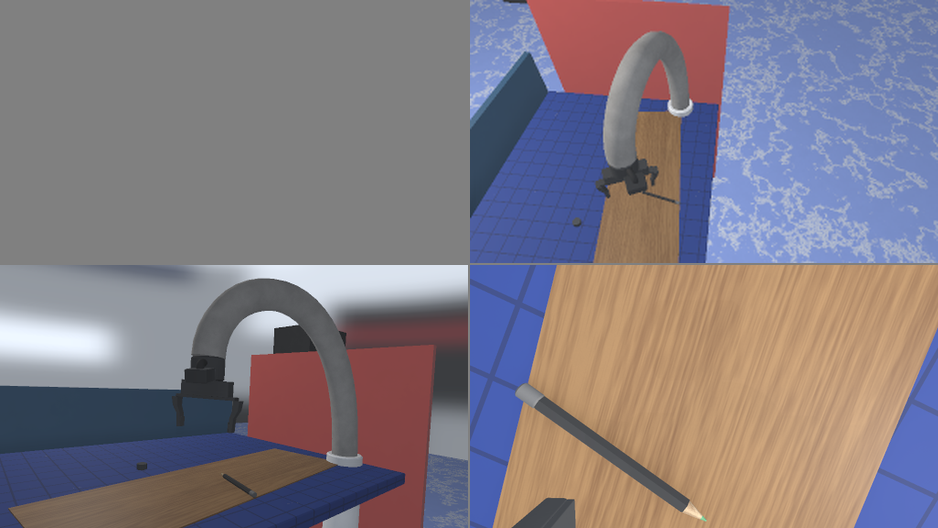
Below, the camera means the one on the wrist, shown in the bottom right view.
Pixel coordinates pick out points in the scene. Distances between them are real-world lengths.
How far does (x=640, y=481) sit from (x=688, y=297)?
0.11m

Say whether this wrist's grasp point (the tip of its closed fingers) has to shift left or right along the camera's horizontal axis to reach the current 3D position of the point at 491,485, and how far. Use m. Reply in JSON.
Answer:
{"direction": "left", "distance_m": 0.146}

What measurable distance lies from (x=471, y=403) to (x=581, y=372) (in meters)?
0.07

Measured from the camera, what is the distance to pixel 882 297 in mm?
186

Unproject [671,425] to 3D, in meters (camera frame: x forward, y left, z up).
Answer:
(0.196, 0.020, -0.017)

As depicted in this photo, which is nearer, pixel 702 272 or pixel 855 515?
pixel 702 272

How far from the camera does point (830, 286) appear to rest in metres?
0.18

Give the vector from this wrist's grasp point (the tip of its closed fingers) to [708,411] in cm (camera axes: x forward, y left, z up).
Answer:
(10.0, 1.3, 2.9)

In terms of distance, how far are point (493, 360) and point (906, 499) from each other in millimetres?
261

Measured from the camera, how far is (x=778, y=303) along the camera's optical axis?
0.19 metres

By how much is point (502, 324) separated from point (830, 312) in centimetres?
18.4

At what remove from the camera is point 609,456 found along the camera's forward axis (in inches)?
7.45

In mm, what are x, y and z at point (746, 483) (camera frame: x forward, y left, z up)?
(201, -25, -52)

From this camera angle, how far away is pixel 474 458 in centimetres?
20.0

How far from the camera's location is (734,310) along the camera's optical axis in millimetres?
186

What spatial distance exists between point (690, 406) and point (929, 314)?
145 millimetres

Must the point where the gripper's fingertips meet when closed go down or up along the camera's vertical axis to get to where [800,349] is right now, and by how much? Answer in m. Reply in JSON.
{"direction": "up", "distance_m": 0.064}

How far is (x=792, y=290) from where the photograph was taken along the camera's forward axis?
18.5cm

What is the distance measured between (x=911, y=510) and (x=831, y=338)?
12.0cm

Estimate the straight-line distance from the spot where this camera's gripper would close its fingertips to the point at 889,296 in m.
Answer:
0.16

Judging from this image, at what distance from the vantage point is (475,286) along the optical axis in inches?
7.29

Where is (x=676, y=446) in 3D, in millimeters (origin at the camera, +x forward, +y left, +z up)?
(198, 16, -30)

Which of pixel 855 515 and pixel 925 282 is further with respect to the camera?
pixel 855 515

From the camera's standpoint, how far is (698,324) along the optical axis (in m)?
0.19
